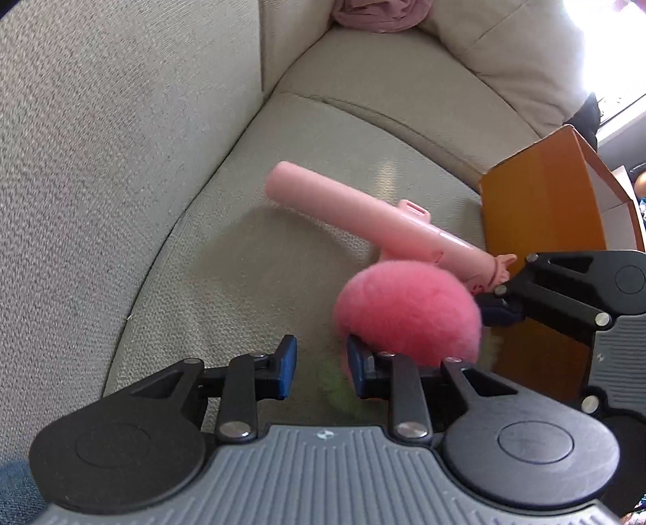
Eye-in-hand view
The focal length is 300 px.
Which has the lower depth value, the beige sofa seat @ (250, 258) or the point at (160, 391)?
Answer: Comparing how far the beige sofa seat @ (250, 258) and the point at (160, 391) are from the camera, the nearer is the point at (160, 391).
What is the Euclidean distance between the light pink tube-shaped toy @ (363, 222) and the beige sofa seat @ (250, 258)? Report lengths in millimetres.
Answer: distance from the light pink tube-shaped toy @ (363, 222) to the beige sofa seat @ (250, 258) is roughly 83 mm
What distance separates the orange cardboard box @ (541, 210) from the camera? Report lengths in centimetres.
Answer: The orange cardboard box @ (541, 210) has a depth from the camera of 21 cm.
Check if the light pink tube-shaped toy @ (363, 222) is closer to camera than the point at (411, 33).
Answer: yes
